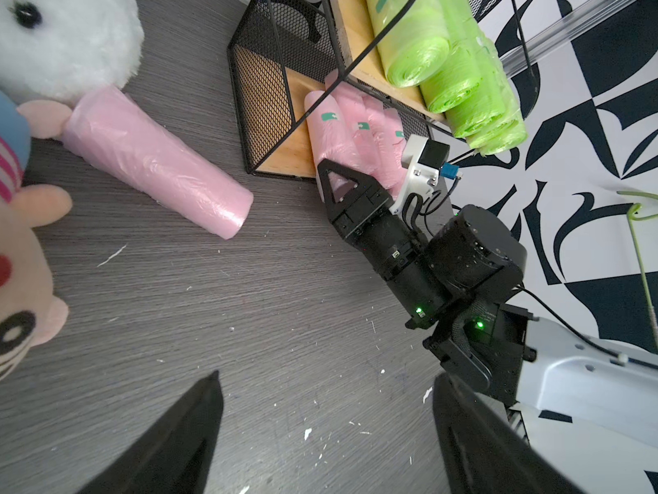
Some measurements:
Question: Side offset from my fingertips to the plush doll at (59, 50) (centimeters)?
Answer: 16.0 centimeters to the left

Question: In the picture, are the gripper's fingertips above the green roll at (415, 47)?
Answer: no

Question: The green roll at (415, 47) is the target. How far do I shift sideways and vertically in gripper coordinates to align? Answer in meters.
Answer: 0.070 meters to the right / 0.114 meters up

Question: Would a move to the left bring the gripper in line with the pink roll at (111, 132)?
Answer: yes

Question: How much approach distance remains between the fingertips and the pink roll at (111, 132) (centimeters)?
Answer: approx. 14.3 centimeters

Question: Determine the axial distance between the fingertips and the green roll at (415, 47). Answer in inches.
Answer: approx. 7.2 inches

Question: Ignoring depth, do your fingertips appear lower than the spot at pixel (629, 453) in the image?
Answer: no

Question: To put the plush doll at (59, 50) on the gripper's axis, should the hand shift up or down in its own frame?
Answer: up

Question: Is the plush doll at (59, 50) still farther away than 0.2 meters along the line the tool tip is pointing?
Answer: no

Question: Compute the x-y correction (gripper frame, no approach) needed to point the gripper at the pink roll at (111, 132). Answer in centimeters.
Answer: 14.9 centimeters to the left / 6.2 centimeters up

